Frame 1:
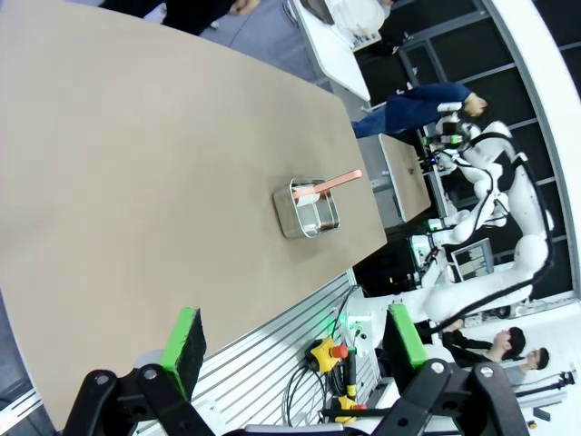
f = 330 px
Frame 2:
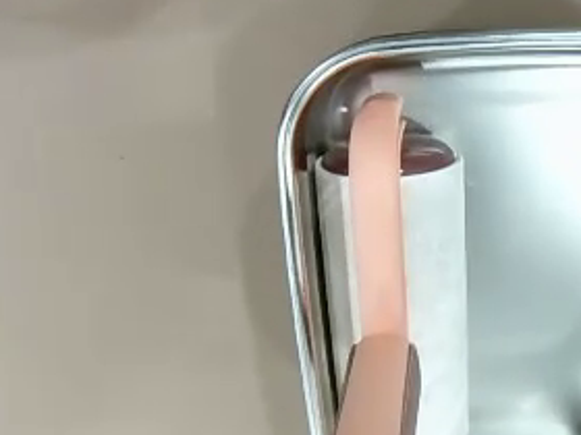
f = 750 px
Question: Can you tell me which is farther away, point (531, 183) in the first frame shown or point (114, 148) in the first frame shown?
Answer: I think point (531, 183) in the first frame shown.

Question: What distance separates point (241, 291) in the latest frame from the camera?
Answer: Maybe 27.3 cm.

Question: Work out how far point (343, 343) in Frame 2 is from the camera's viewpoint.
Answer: 22.3 cm from the camera.

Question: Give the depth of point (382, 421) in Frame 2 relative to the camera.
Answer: Somewhere near 16.3 cm.

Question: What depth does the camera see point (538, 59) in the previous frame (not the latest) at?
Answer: Close to 303.9 cm.

